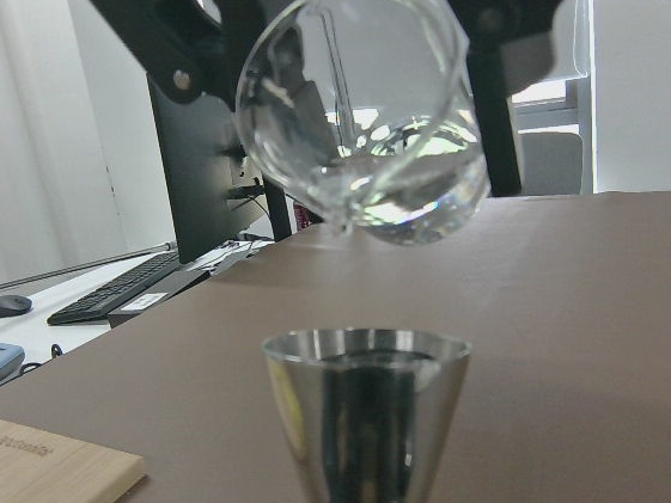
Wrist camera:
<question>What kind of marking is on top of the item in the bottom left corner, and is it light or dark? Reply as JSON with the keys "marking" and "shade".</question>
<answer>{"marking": "small printed lettering", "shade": "dark"}</answer>
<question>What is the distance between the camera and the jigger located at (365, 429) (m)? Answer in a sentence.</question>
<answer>The camera is separated from the jigger located at (365, 429) by 0.104 m.</answer>
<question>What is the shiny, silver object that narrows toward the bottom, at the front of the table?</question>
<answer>It is a metal cup.</answer>
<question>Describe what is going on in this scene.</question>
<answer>A black gripper is holding a tilted clear glass container with some liquid in it above a metal cup on a brown table. A wooden board lies at the lower left, and a monitor, keyboard and mouse are on a white desk in the background.</answer>
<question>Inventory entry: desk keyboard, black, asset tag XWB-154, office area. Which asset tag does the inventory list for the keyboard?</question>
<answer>The keyboard's asset tag is XWB-154.</answer>
